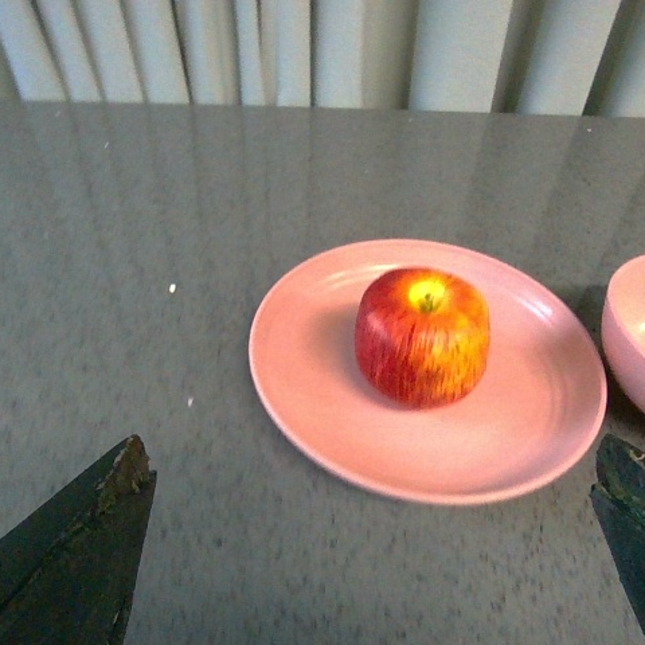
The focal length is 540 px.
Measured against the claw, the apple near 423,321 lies right.
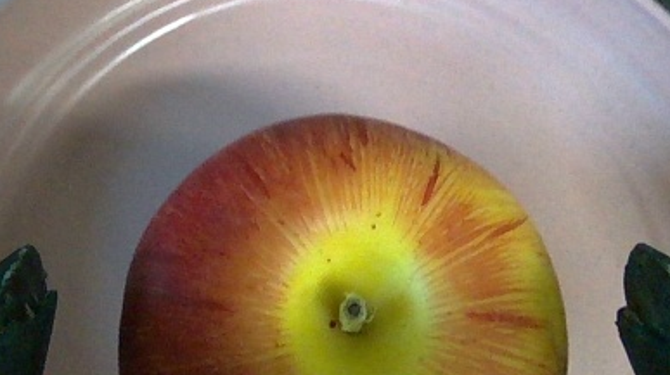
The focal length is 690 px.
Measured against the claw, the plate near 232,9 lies left.
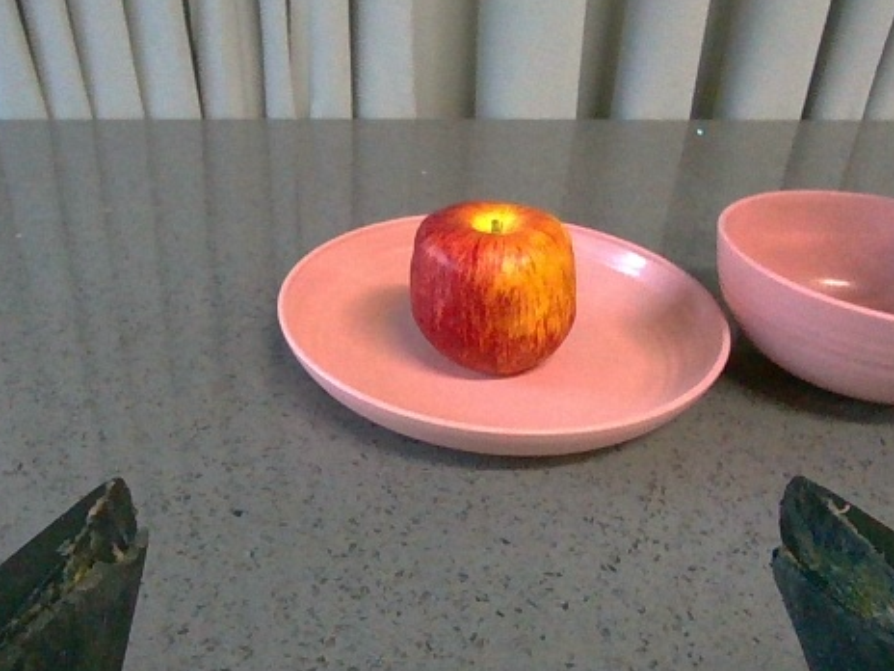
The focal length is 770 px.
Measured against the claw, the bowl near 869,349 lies right.
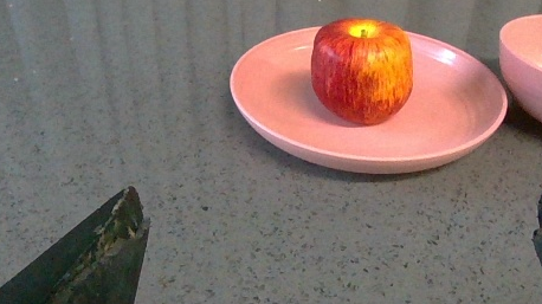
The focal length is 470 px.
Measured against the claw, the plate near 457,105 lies right.
